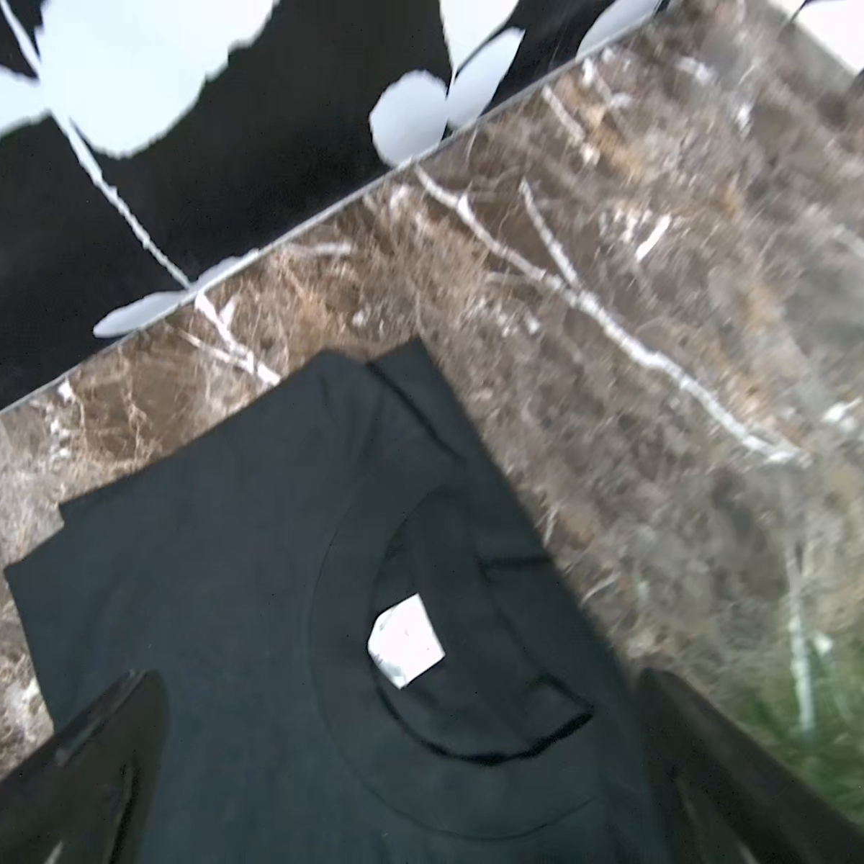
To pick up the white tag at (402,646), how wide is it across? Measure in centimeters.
3.0 cm
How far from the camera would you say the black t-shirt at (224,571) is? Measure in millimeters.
227 mm
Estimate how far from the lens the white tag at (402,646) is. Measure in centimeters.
22.7 cm
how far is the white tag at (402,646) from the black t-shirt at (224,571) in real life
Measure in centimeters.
9.0 cm
